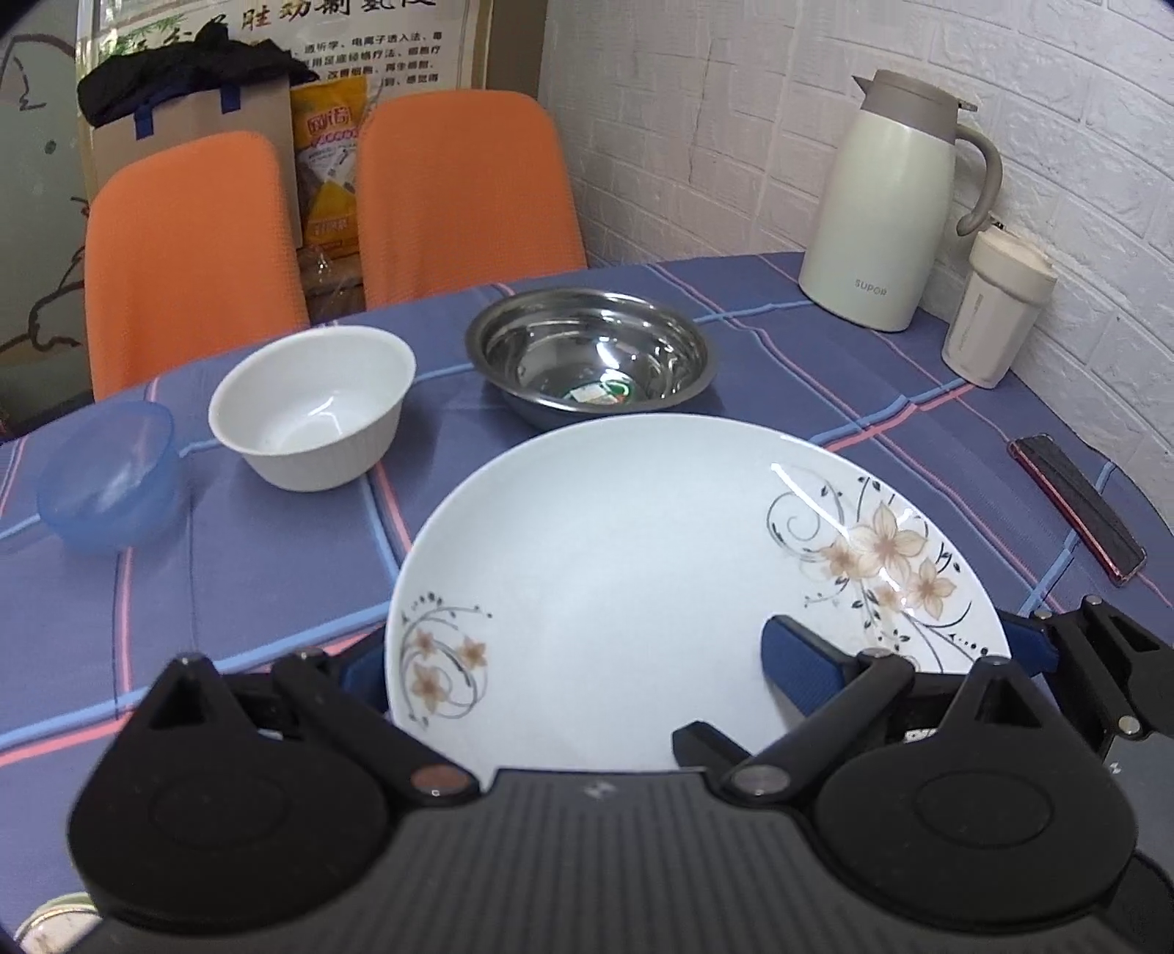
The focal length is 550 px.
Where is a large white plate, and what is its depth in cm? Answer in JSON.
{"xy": [624, 557], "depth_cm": 17.5}
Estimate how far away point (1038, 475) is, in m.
0.33
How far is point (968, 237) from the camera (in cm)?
44.1
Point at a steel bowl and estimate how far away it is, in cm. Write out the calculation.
Location: (591, 352)
Endpoints: (465, 335), (714, 367)
Size in the image = √((714 - 465)² + (367 - 335)²) = 251 px
Actual size ≈ 14.1 cm
Depth = focal length · actual size / size in the image = 550 · 14.1 / 251 = 30.9 cm
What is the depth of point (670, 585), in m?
0.17
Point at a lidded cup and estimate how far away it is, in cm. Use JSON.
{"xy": [998, 309], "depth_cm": 37.6}
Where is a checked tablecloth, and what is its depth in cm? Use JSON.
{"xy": [257, 587], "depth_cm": 21.1}
